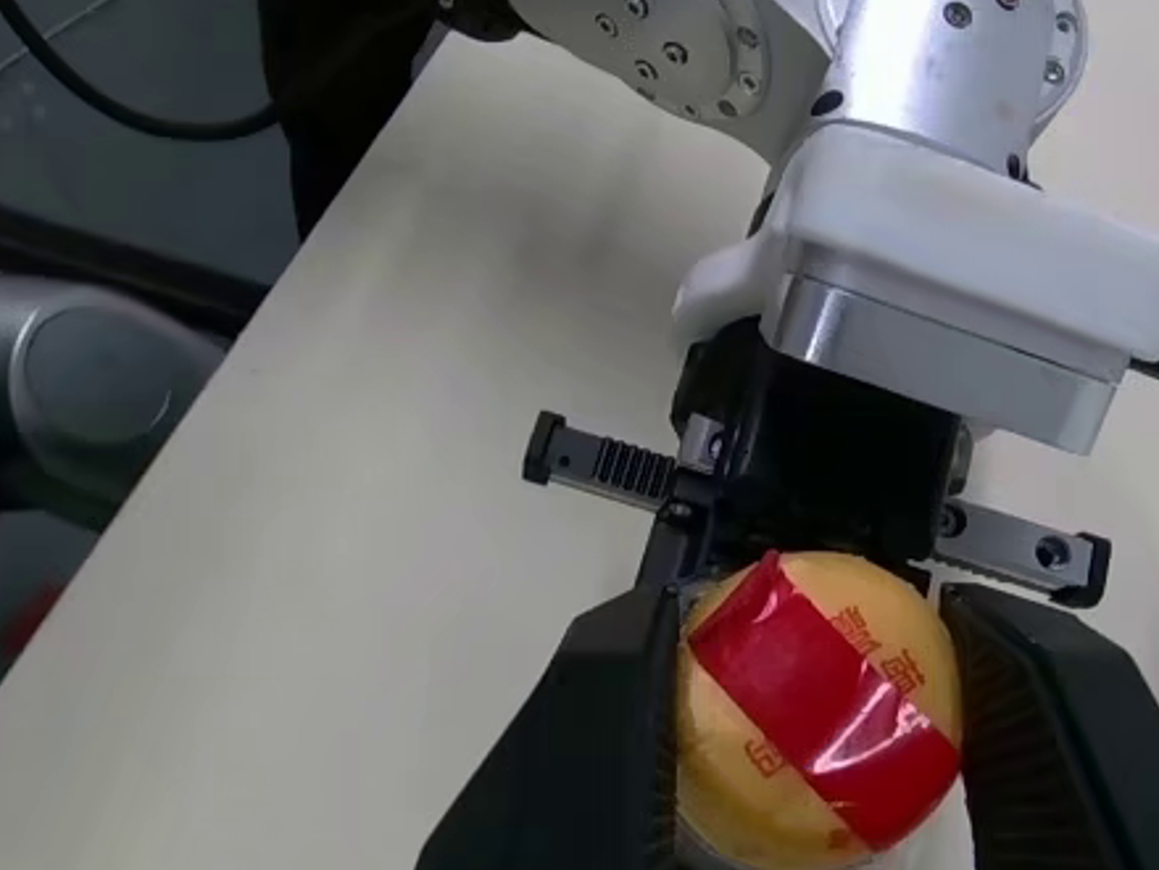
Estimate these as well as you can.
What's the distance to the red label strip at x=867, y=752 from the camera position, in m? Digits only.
0.083

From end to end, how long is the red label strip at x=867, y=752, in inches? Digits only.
0.9

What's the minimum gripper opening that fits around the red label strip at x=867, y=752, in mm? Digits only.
10

